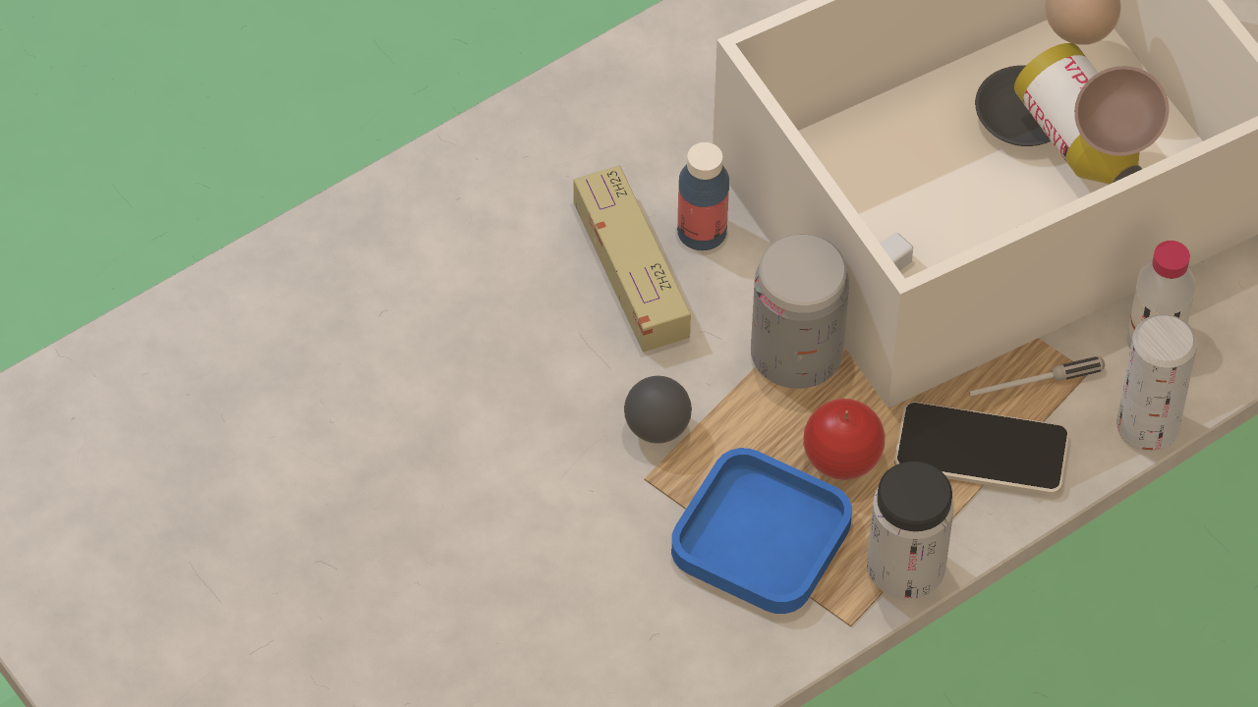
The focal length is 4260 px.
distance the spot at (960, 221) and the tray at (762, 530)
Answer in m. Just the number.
0.36
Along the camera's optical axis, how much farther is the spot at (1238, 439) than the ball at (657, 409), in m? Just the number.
0.86
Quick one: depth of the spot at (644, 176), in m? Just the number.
3.74
